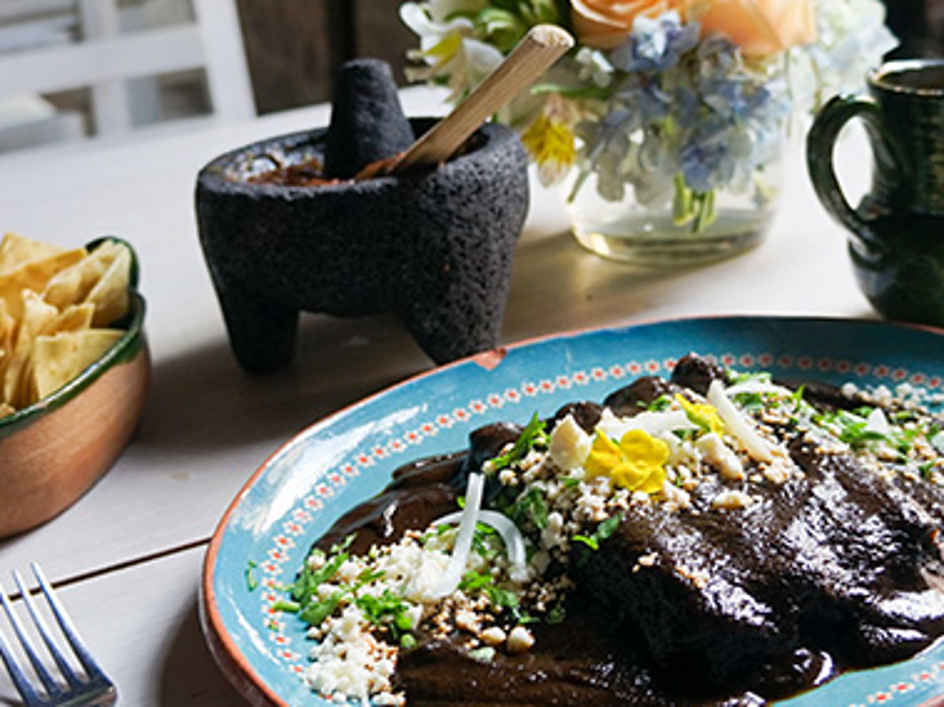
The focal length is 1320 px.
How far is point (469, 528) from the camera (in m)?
0.59
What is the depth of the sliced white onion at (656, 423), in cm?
61.3
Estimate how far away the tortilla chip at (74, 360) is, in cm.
71.4
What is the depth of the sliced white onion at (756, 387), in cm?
67.9
